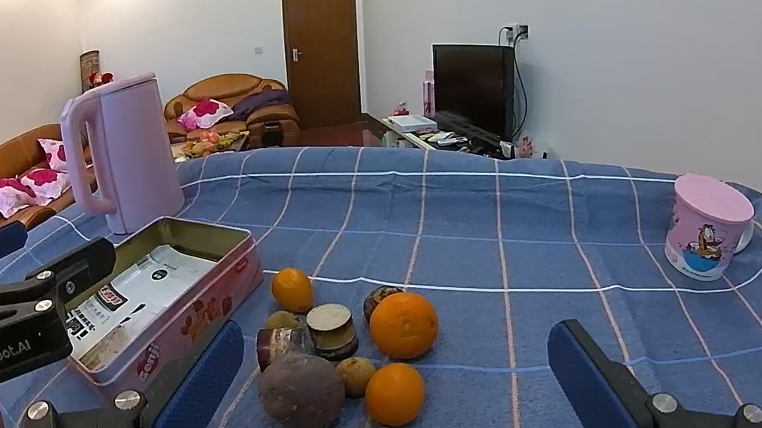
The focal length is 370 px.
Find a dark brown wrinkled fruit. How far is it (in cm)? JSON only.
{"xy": [300, 390], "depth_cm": 17.8}
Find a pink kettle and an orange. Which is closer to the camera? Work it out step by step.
Pink kettle: pixel (140, 189), depth ≈ 43.2 cm
Orange: pixel (405, 320), depth ≈ 23.6 cm
Comparison: 23.6 < 43.2
Closer: orange
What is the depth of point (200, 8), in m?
3.329
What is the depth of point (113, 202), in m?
0.410
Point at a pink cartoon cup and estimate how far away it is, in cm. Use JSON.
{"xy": [703, 205], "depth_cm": 27.1}
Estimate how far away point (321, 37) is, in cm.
396.1
